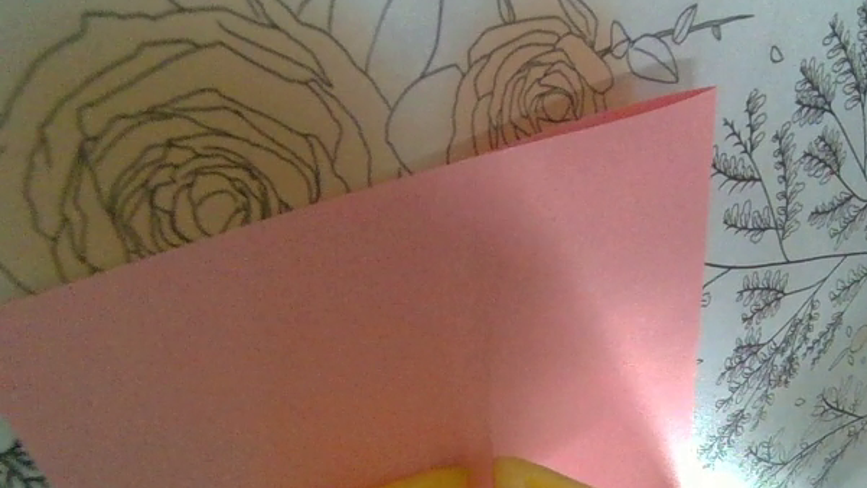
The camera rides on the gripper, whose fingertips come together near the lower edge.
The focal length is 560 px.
Per the wrist feed, pointing the jaws at the sheet located at x=434, y=309 needs a move up.
